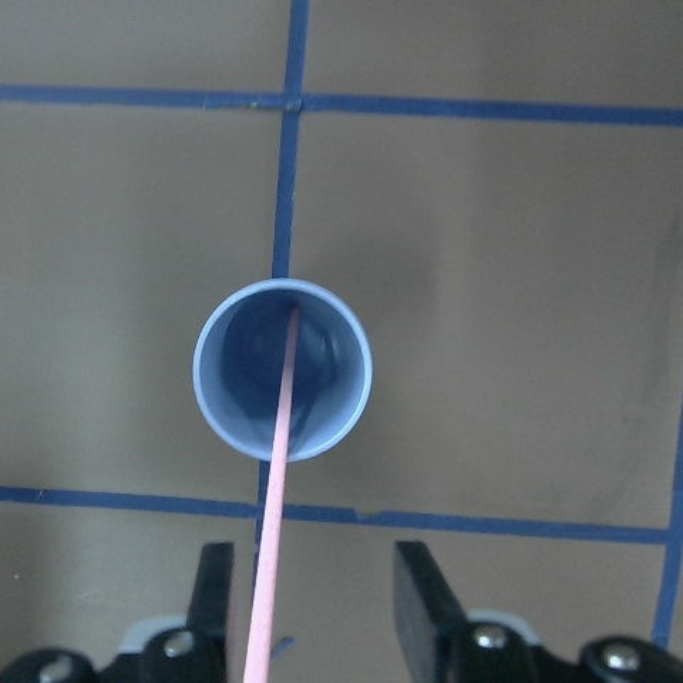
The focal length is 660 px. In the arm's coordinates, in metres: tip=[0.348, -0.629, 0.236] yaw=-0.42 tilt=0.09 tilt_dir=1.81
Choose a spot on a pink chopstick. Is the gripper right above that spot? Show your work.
Pink chopstick: pixel (283, 414)
Going straight down, the gripper lands at: (310, 459)
Offset right in the picture ≈ -0.012 m
Offset up in the picture ≈ 0.017 m
Picture right, in the arm's axes = (cos(yaw), sin(yaw)) = (cos(-0.42), sin(-0.42)) = (0.913, -0.408)
Picture up, in the arm's axes = (-sin(yaw), cos(yaw)) = (0.408, 0.913)
Move = offset right · picture right + offset up · picture up = -0.012 · (0.913, -0.408) + 0.017 · (0.408, 0.913) = (-0.004, 0.020) m
New position = tip + move = (0.348, -0.629) + (-0.004, 0.020) = (0.344, -0.609) m
Length of the move = √((-0.004)² + 0.020²) = 0.02040 m
Lined up (within 0.02 m)? 0.02040 ≥ 0.02, so no
